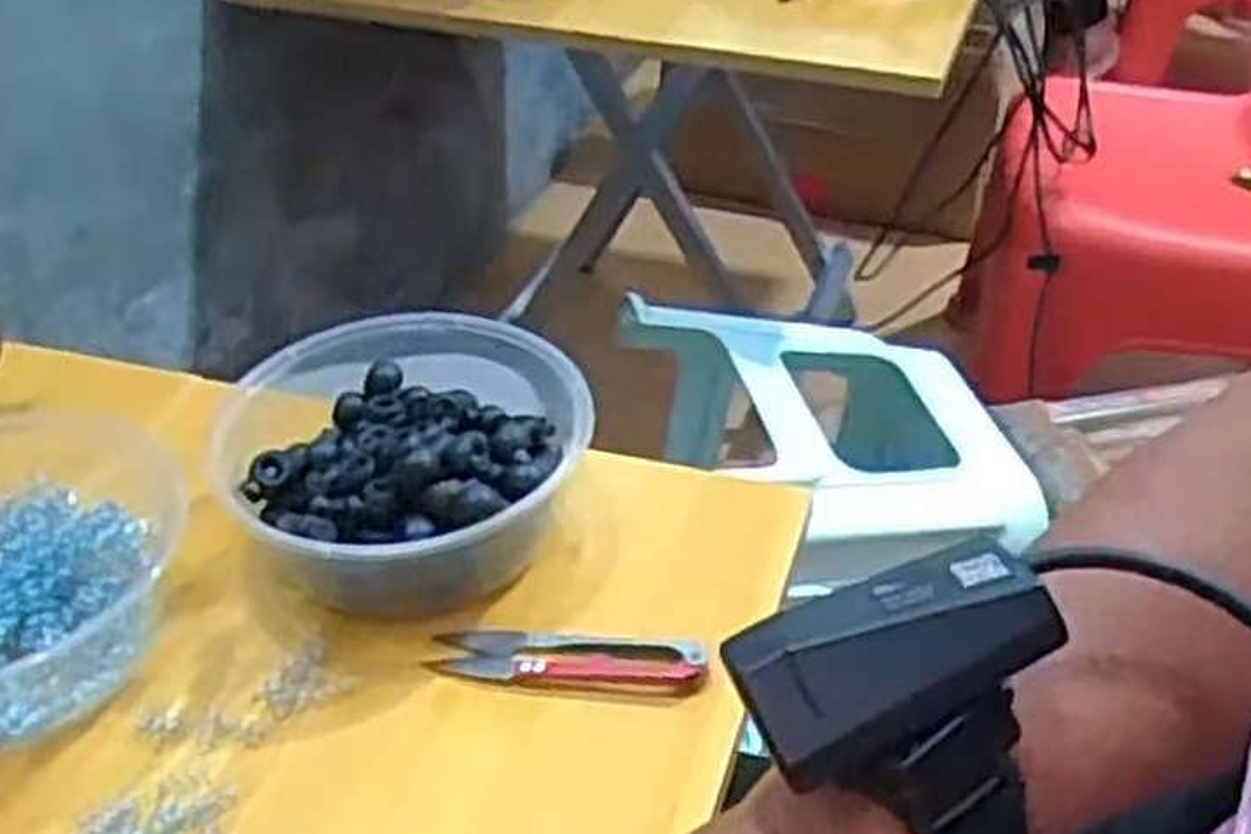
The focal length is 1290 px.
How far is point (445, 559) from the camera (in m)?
0.49
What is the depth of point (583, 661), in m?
0.46
